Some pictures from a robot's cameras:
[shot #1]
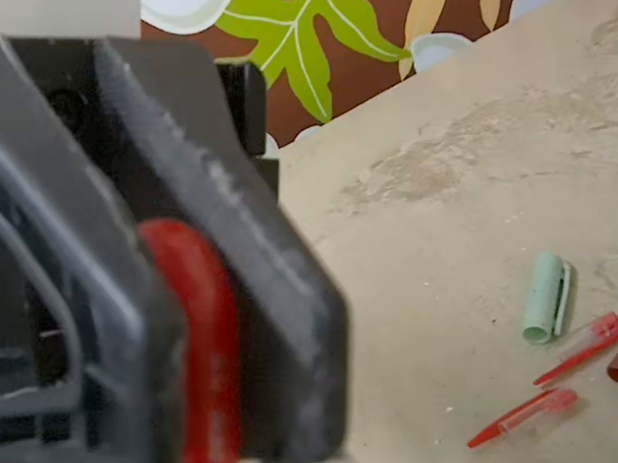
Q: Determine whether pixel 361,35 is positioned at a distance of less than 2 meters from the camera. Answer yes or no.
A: Yes.
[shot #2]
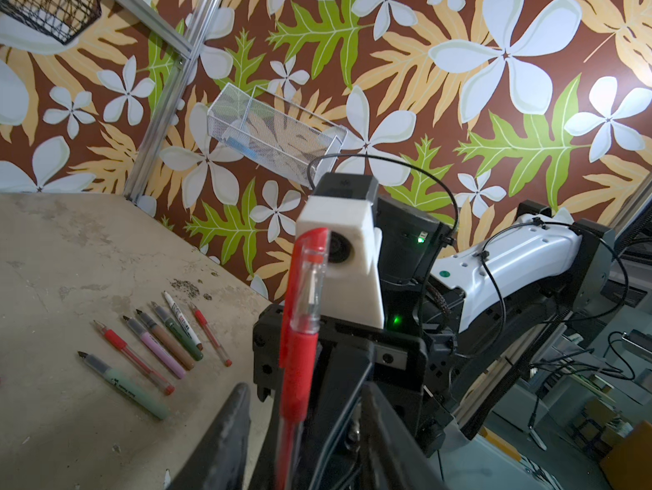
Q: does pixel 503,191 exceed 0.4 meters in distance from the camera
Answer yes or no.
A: Yes.
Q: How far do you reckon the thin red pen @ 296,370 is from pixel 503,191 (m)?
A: 0.680
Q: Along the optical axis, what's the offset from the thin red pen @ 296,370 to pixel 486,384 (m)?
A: 0.559
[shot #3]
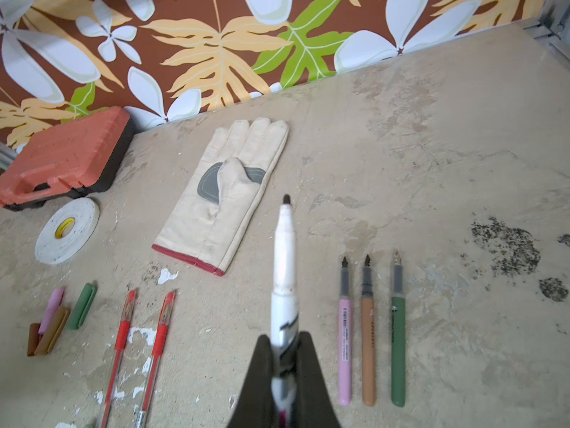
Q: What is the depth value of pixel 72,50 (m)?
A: 0.425
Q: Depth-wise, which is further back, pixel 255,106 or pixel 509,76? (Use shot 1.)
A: pixel 509,76
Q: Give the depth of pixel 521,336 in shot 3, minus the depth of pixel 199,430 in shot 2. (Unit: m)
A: -0.116
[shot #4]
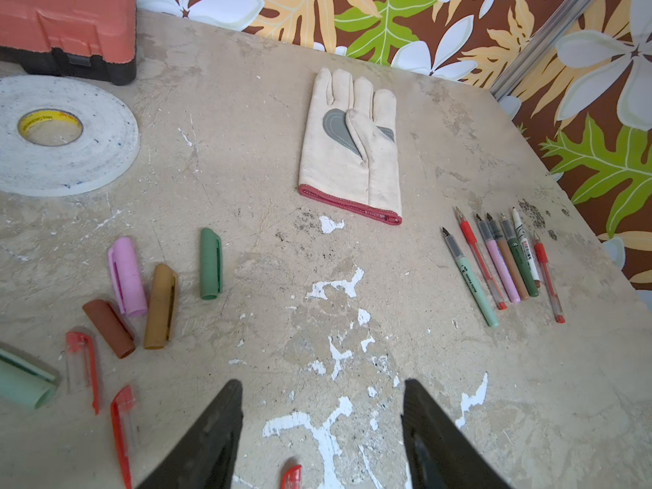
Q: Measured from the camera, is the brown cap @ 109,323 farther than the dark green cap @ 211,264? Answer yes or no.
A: No.
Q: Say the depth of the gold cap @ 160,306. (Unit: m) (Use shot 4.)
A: 0.194
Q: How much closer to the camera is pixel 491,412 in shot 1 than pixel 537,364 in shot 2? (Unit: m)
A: 0.302
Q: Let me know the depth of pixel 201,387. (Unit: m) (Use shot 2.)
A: 0.366
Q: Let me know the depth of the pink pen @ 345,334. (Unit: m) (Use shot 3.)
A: 0.222
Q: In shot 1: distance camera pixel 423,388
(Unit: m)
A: 0.362
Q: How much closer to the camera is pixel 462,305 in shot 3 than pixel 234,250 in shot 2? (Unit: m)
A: 0.525
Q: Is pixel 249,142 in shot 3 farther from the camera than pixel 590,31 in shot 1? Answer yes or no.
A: No.
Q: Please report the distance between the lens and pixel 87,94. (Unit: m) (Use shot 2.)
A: 0.520
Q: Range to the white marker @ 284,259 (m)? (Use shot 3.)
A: 0.084
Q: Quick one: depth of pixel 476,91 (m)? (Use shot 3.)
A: 0.333
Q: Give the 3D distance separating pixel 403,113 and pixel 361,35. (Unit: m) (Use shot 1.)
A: 0.109
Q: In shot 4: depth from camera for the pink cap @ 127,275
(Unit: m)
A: 0.195
